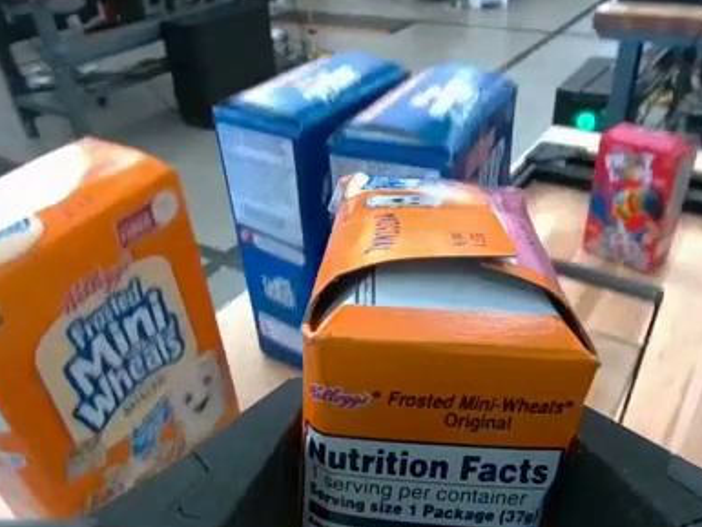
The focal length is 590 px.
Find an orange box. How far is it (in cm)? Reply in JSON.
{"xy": [35, 287], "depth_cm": 13.8}
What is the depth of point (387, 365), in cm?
7.3
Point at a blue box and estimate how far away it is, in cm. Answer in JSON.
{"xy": [278, 119], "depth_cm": 19.8}
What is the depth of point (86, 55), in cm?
316.8
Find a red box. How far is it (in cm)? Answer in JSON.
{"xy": [642, 155], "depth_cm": 52.7}
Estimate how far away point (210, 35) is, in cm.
323.7
